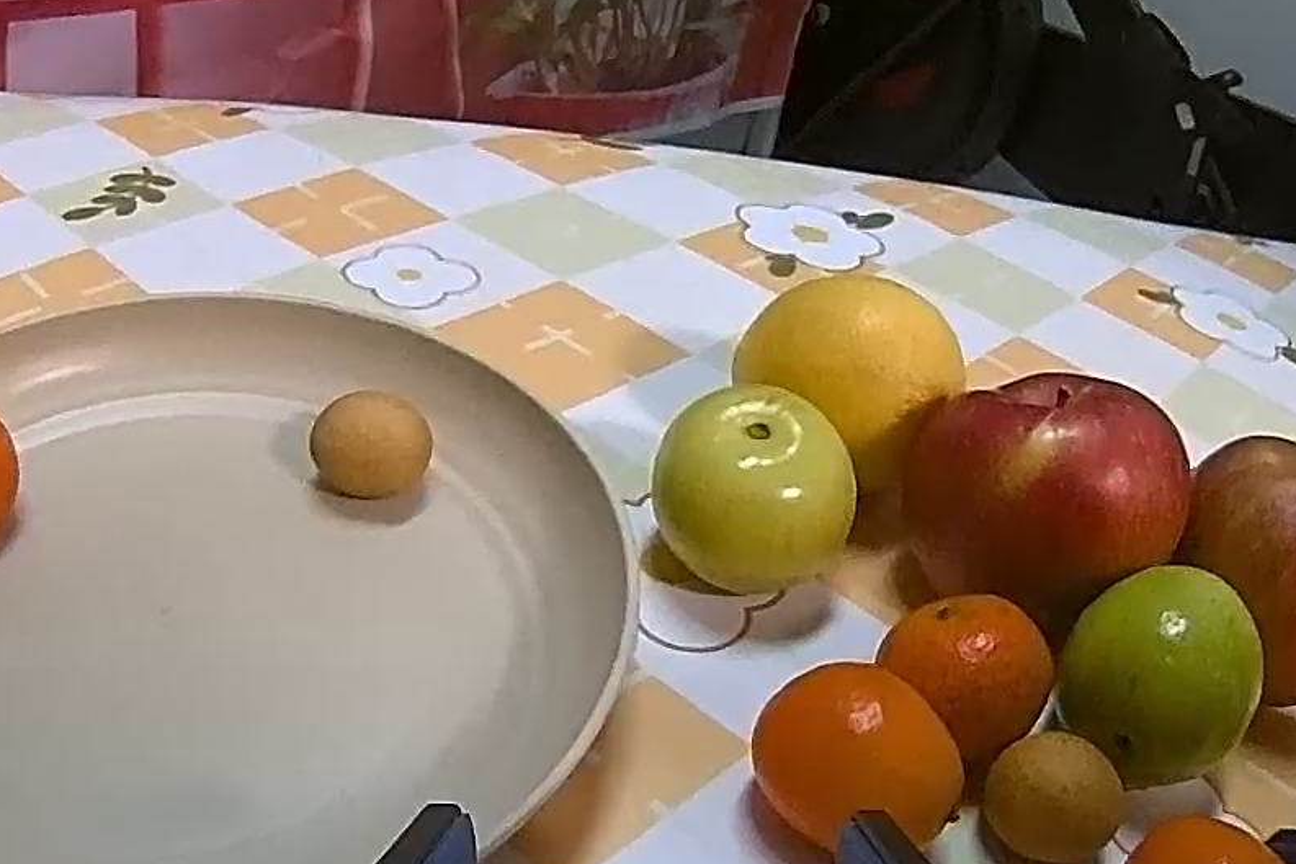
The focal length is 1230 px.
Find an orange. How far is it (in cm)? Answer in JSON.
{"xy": [840, 743], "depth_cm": 21.8}
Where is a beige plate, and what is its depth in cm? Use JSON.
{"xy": [205, 678], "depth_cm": 23.8}
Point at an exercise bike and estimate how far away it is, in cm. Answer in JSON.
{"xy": [932, 66], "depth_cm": 132.2}
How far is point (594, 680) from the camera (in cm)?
23.0
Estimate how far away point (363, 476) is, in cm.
27.6
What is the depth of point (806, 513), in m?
0.270
